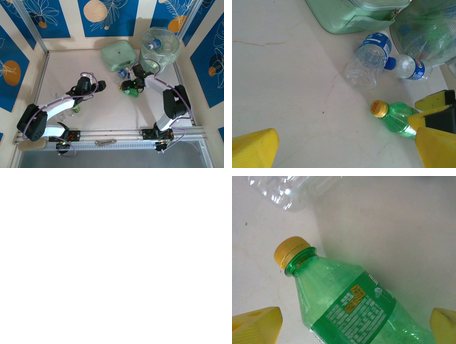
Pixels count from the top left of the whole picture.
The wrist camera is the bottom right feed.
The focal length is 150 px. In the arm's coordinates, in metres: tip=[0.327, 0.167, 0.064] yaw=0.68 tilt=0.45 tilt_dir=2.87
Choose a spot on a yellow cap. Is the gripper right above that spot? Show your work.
Yellow cap: pixel (291, 249)
Where the gripper would land: (370, 291)
Offset right in the image ≈ -0.051 m
Offset up in the image ≈ 0.040 m
Image right, in the arm's axes = (cos(yaw), sin(yaw)) = (cos(0.68), sin(0.68)) = (0.778, 0.629)
Image up, in the arm's axes = (-sin(yaw), cos(yaw)) = (-0.629, 0.778)
Move = offset right · image right + offset up · image up = -0.051 · (0.778, 0.629) + 0.040 · (-0.629, 0.778) = (-0.065, -0.001) m
Goal = tip + move = (0.327, 0.167) + (-0.065, -0.001) = (0.262, 0.166) m
Length of the move = √((-0.065)² + (-0.001)²) = 0.065 m
Lined up (within 0.02 m)? 0.065 ≥ 0.02, so no
